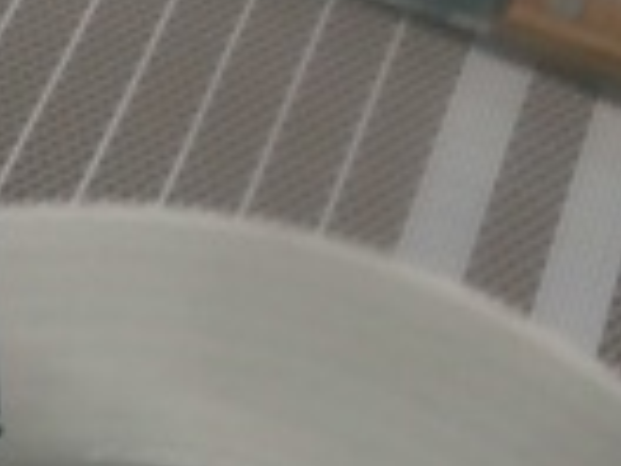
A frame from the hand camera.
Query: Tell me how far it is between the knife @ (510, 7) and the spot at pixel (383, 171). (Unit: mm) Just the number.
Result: 33
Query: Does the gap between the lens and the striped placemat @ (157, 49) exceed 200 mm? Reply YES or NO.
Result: NO
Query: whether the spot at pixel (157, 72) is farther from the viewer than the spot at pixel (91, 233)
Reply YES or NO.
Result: YES
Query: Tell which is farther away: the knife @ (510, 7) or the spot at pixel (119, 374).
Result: knife @ (510, 7)
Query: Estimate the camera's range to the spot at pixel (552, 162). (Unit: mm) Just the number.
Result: 161
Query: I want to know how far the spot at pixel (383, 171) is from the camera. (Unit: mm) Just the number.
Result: 163
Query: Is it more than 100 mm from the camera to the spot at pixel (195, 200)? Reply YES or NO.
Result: YES
